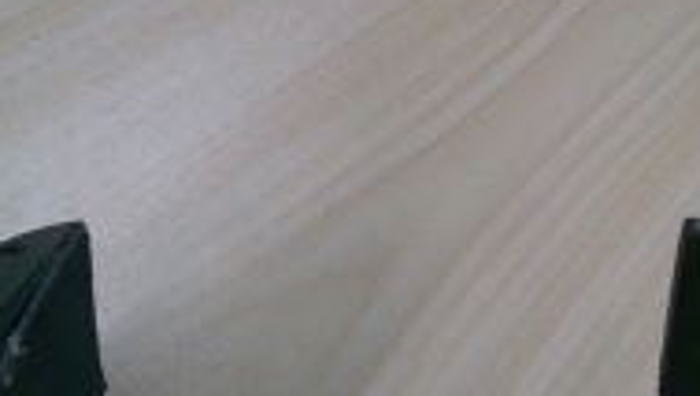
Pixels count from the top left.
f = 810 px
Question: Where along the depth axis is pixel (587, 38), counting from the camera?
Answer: 19.2 cm

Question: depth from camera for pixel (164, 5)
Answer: 15.3 cm

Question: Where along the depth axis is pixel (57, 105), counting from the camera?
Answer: 13.6 cm

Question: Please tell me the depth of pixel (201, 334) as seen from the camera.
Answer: 12.9 cm

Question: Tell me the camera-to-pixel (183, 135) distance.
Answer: 14.3 cm

